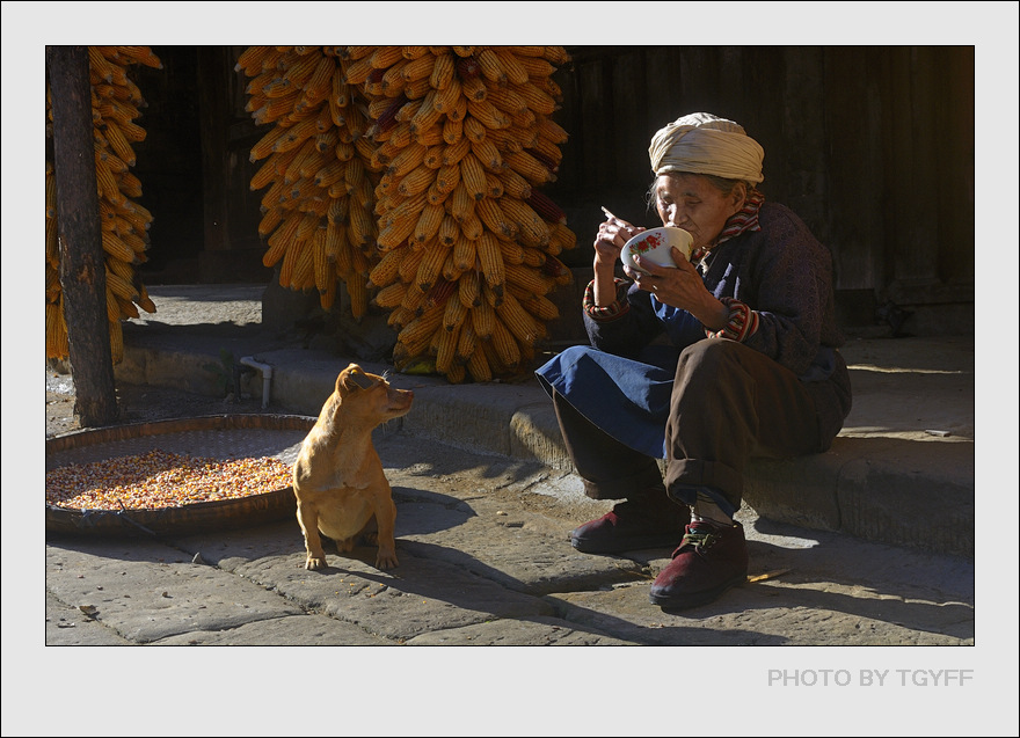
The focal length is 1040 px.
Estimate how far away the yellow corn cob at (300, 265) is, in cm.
517.2
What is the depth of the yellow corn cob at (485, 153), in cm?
431.6
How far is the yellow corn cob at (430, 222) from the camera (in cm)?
438.7
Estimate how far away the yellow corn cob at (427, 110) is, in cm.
425.0
